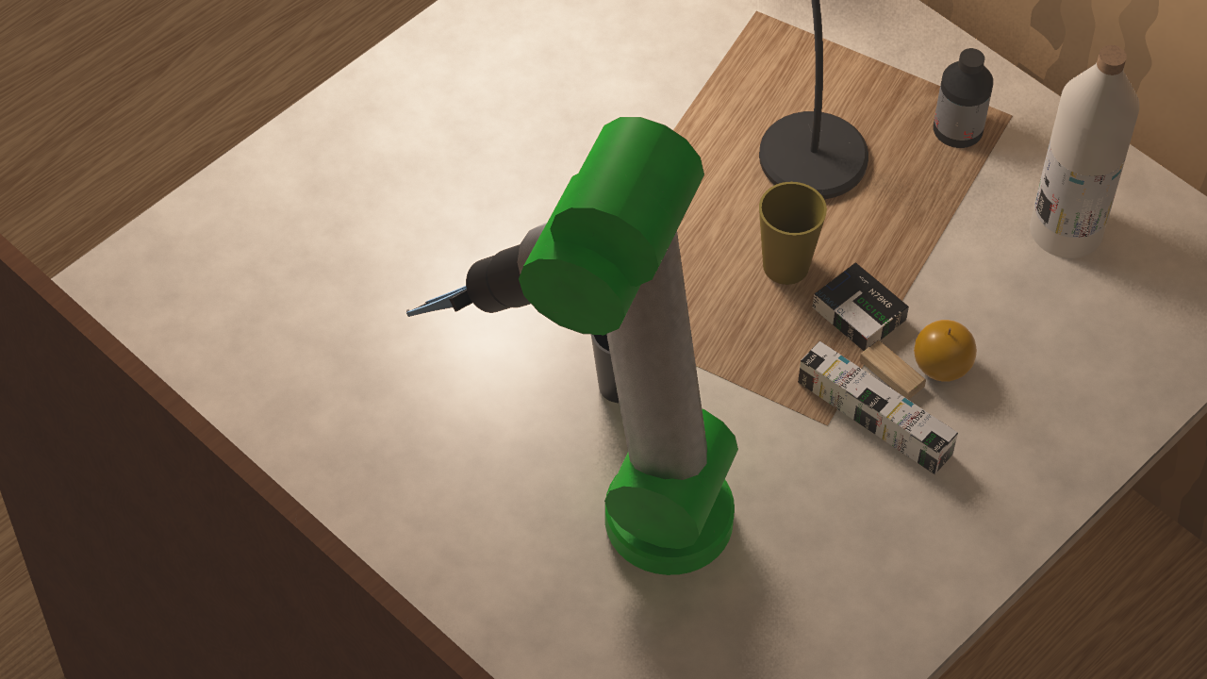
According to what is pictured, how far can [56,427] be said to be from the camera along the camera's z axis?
109.32 inches

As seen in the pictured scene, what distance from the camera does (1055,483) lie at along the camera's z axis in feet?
9.20

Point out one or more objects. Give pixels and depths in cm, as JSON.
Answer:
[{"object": "bottle", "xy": [1085, 157], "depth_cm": 283.6}]

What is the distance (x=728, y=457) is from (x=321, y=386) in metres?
0.49

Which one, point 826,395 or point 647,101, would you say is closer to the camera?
point 826,395

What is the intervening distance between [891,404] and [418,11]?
1.75 metres

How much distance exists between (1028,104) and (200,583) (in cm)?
118.2

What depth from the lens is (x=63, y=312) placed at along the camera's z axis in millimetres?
2501

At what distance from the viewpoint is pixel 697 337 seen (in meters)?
2.91

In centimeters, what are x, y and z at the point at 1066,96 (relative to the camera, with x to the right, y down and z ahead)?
(51.8, -27.2, 281.6)

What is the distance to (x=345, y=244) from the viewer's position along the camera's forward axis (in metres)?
2.98

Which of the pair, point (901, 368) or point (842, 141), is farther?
point (842, 141)

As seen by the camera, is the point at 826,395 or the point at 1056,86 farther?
the point at 1056,86

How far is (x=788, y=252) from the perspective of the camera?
2.89 meters

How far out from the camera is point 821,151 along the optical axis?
3.05m

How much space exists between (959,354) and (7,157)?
6.249 ft

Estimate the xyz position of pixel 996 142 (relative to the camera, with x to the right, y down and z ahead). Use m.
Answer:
(0.482, -0.241, 3.086)

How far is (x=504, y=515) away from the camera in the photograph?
277.1cm
